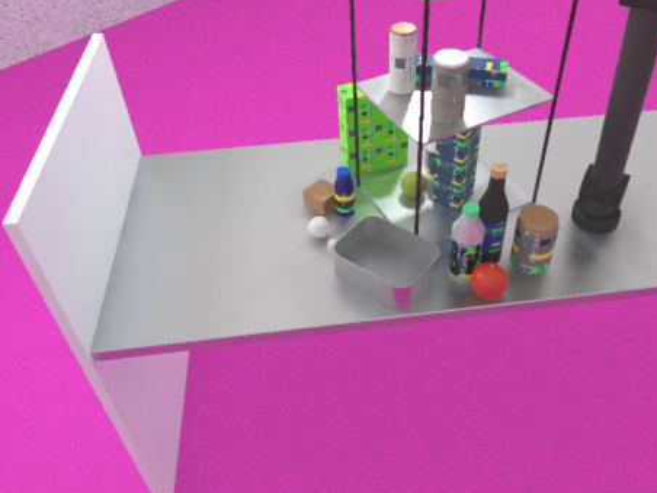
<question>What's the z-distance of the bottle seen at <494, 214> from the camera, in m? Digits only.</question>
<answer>1.14</answer>
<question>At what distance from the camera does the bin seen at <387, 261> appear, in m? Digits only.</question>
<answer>1.26</answer>
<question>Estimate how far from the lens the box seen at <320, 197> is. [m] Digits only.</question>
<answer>1.37</answer>
